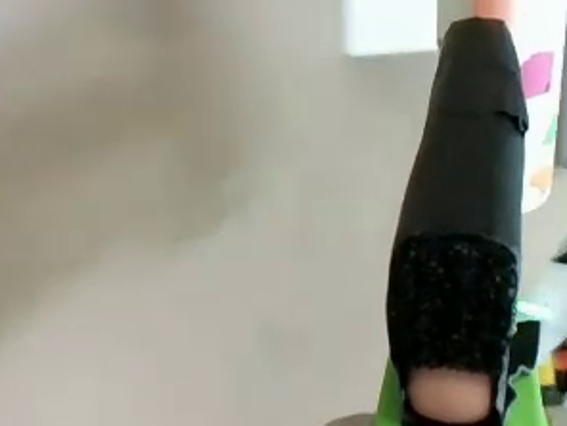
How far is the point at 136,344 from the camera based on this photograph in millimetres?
275

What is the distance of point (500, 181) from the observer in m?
0.104

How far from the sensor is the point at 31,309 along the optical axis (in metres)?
0.231

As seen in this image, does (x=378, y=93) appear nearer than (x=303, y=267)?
No

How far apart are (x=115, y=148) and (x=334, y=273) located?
174 mm

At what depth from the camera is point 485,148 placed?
110mm

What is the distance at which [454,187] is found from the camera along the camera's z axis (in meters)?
0.103

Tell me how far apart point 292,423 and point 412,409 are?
28.1 cm

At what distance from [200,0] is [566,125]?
0.584m

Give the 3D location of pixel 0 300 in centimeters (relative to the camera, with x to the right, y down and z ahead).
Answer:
(-9.5, 3.0, 22.0)

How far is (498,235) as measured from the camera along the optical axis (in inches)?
3.72

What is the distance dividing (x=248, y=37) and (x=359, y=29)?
0.083m

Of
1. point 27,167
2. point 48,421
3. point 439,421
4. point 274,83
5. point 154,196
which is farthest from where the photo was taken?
point 274,83

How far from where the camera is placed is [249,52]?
30.1cm

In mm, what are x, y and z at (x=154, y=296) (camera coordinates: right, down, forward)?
(-53, 34, 279)

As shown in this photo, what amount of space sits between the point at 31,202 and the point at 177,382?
11.2cm

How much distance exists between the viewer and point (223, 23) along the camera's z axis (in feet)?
0.931

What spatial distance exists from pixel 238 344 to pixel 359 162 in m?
0.130

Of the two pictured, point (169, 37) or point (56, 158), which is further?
point (169, 37)

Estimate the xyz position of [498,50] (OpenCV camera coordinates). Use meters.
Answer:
(0.045, -0.034, 0.138)

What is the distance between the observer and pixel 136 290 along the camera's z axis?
0.271 meters

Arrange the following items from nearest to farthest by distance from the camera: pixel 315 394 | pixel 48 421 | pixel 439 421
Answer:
pixel 439 421, pixel 48 421, pixel 315 394

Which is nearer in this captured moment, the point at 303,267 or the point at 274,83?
the point at 274,83
